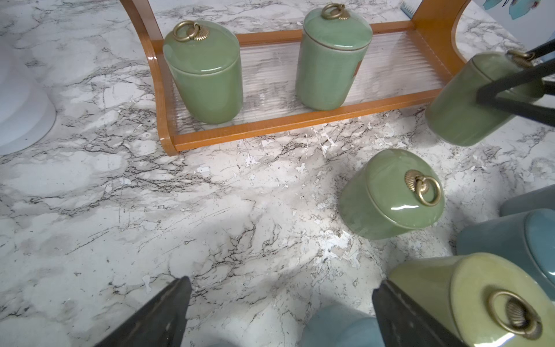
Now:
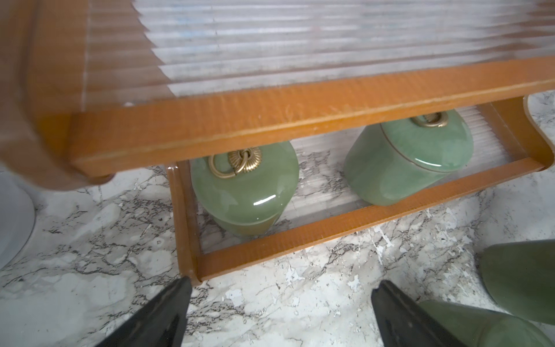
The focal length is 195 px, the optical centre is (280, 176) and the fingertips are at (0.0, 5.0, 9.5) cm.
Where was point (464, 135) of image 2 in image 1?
[363, 26]
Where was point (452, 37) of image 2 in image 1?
out of view
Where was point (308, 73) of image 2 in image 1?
out of view
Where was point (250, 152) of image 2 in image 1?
[200, 27]
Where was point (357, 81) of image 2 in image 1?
out of view
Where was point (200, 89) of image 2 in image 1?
out of view
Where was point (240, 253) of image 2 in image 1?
[206, 133]
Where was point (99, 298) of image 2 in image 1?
[101, 166]
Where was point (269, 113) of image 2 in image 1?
out of view
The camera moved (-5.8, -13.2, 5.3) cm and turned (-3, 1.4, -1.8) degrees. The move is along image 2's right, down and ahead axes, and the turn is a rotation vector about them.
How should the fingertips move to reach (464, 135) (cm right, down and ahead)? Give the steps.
Match in image 1: (363, 26)
Lens distortion: small, but non-square pixels can throw off triangulation
Depth by eye ≈ 15.8 cm
Right of the camera ≈ 15.0 cm
Down from the camera ≈ -3.1 cm
Offset = (right, down, depth) − fingertips = (15.0, -3.1, 15.8) − (0.0, 5.0, 9.5) = (15.0, -8.1, 6.3) cm
Would closing now pinch that exact spot? no
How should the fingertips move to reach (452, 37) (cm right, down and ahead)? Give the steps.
Match in image 1: out of view, so can't triangulate
Depth by eye ≈ 12.0 cm
Right of the camera ≈ 10.6 cm
Down from the camera ≈ -8.1 cm
Offset = (right, down, depth) − fingertips = (10.6, -8.1, 12.0) − (0.0, 5.0, 9.5) = (10.6, -13.1, 2.5) cm
Would closing now pinch that exact spot? no
